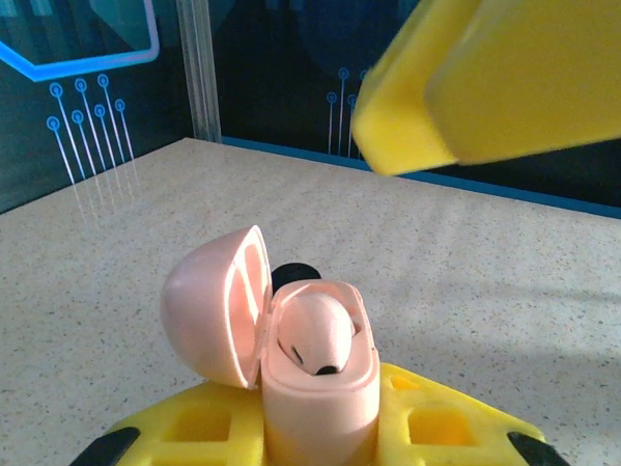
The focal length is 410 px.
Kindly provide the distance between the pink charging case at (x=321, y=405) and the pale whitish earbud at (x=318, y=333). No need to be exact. 1 centimeter
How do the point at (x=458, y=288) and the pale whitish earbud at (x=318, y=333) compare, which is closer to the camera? the pale whitish earbud at (x=318, y=333)
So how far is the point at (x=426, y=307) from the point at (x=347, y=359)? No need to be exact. 31 centimeters
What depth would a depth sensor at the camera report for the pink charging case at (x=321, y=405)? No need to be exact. 6 centimeters
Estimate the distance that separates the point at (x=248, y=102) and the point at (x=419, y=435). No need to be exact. 74 centimeters
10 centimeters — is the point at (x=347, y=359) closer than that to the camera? yes
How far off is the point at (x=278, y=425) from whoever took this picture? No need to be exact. 6 centimeters
